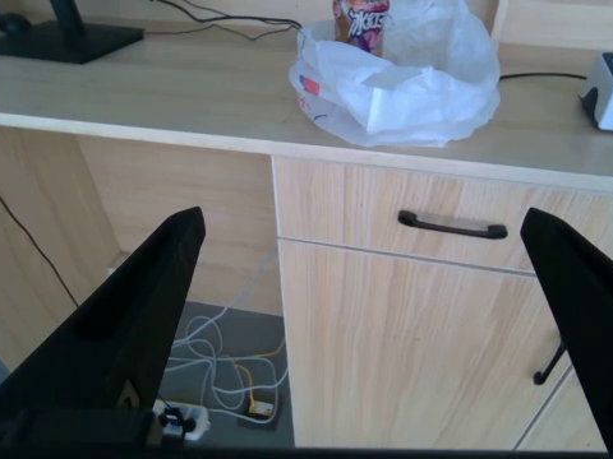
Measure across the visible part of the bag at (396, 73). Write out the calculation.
Actual size: about 21.9 cm
Edge pixels: (290, 73), (498, 73)
Size in pixels = 498 - 290 = 208 px
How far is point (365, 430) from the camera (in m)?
0.792
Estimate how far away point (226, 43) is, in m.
0.699
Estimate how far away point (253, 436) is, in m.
1.064
